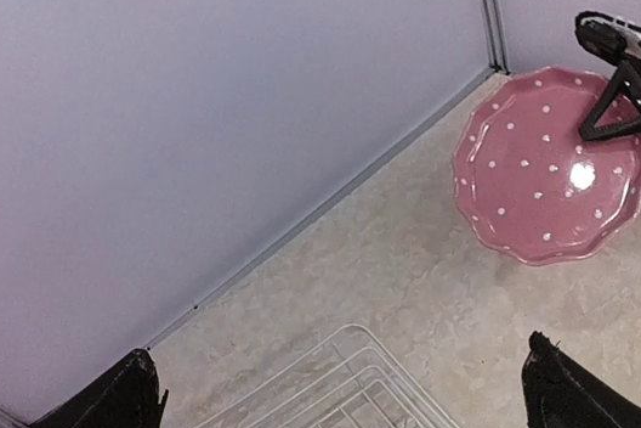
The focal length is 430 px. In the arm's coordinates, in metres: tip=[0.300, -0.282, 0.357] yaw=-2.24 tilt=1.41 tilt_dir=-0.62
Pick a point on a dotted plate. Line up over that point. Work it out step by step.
Dotted plate: at (544, 196)
Where the gripper would land: below the image
Offset right in the image ≈ 0.135 m
Offset up in the image ≈ 0.221 m
Image right, in the arm's axes = (cos(yaw), sin(yaw)) = (cos(-2.24), sin(-2.24)) = (-0.620, -0.784)
Image up, in the arm's axes = (-sin(yaw), cos(yaw)) = (0.784, -0.620)
Move = offset right × image right + offset up × image up = 0.135 × (-0.620, -0.784) + 0.221 × (0.784, -0.620) = (0.090, -0.243) m
Target = tip + move = (0.300, -0.282) + (0.090, -0.243) = (0.390, -0.525) m
Distance to move = √(0.090² + (-0.243)²) = 0.259 m
Lined up to begin with (within 0.02 m)? 0.259 ≥ 0.02, so no
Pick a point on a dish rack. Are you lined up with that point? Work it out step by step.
Dish rack: at (345, 398)
Where the gripper would land: below the image
Offset right in the image ≈ -0.109 m
Offset up in the image ≈ 0.148 m
Image right, in the arm's axes = (cos(yaw), sin(yaw)) = (cos(-2.24), sin(-2.24)) = (-0.620, -0.784)
Image up, in the arm's axes = (-sin(yaw), cos(yaw)) = (0.784, -0.620)
Move = offset right × image right + offset up × image up = -0.109 × (-0.620, -0.784) + 0.148 × (0.784, -0.620) = (0.184, -0.006) m
Target = tip + move = (0.300, -0.282) + (0.184, -0.006) = (0.484, -0.288) m
Distance to move = √(0.184² + (-0.006)²) = 0.184 m
Lined up (within 0.02 m)? 0.184 ≥ 0.02, so no
